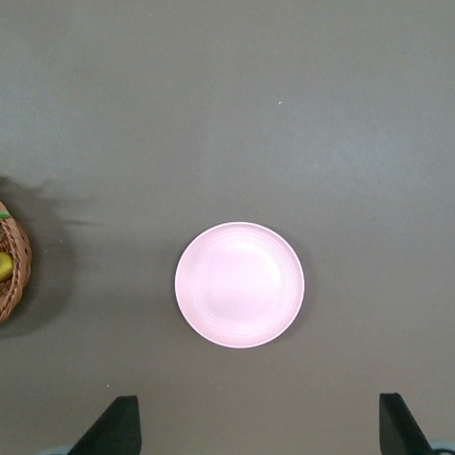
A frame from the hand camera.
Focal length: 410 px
Judging by the image, how wide do you think the pink plate is? No need to be exact.

approx. 0.20 metres

